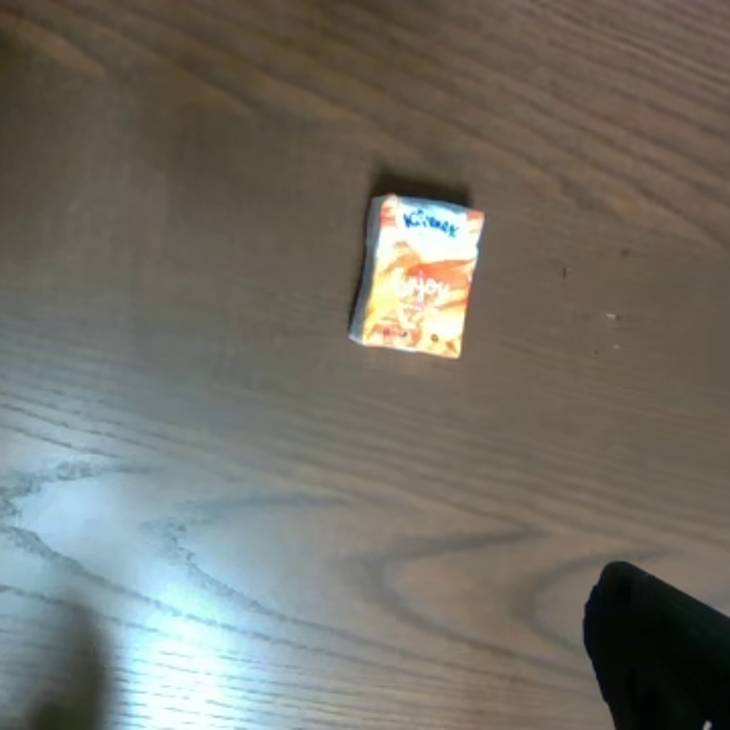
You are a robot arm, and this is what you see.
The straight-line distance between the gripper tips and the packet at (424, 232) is 0.25 m.
